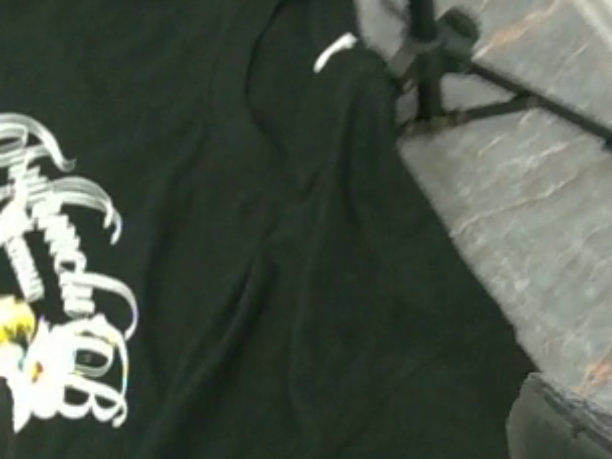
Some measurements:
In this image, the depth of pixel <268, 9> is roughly 55 cm.
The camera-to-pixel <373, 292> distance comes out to 43 cm.
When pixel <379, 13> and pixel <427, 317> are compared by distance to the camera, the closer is pixel <427, 317>.
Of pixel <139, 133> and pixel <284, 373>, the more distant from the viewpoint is pixel <139, 133>.
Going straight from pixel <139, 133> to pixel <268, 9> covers 11 cm.
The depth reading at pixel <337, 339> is 43 cm.
